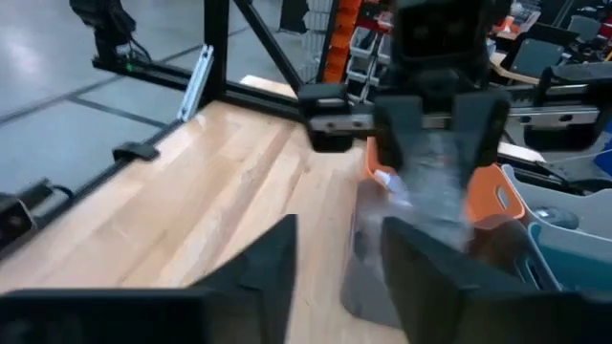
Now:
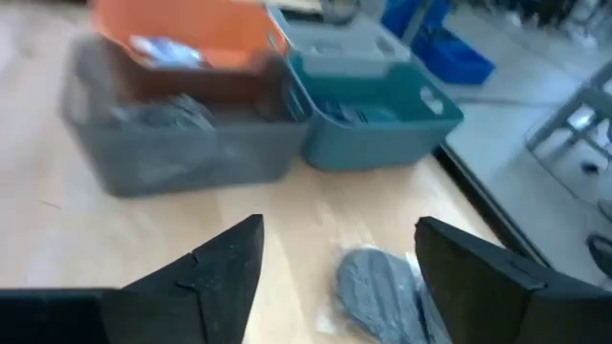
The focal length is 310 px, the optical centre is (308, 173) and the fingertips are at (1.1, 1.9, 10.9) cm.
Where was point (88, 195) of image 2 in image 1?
[330, 301]
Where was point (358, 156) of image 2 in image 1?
out of view
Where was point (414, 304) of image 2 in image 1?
out of view
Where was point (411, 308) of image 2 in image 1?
out of view
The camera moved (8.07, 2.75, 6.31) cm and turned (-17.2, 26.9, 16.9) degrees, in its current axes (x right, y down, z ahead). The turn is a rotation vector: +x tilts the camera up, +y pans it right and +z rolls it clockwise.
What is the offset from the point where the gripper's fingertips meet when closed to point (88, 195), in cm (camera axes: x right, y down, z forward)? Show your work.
Same point in image 1: (330, 301)
Lens distortion: small
With the camera's turn undone = (330, 301) rotated by (17.2, -26.9, -16.9) degrees = (206, 215)
Shift in x = 206 − 88 = 118 px
Pixels from centre = 206 − 308 = -102 px
Depth = (focal length × move right − pixels from centre × move ahead) ÷ shift = (310 × 8.07 − (-102) × 6.31) ÷ 118 = (2501.7 − (-643.62)) ÷ 118 = 3145.32 ÷ 118 = 26.7 cm
Right of the camera ≈ -19.2 cm
Down from the camera ≈ 1.9 cm
Offset = (right, down, depth) − fingertips = (-19.2, 1.9, 26.7) − (1.1, 1.9, 10.9) = (-20.3, 0.0, 15.8) cm
Between the fingers? no
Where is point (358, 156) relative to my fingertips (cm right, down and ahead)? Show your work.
Same point in image 1: out of view, so can't triangulate
Depth ≈ 33.9 cm
Right of the camera = (x − centre x) × depth ÷ focal length = (358 − 308) × 33.9 ÷ 310 = 5.5 cm
Down from the camera = (y − centre y) × depth ÷ focal length = (156 − 173) × 33.9 ÷ 310 = -1.9 cm
Offset = (right, down, depth) − fingertips = (5.5, -1.9, 33.9) − (1.1, 1.9, 10.9) = (4.4, -3.8, 23.0) cm
Between the fingers? no
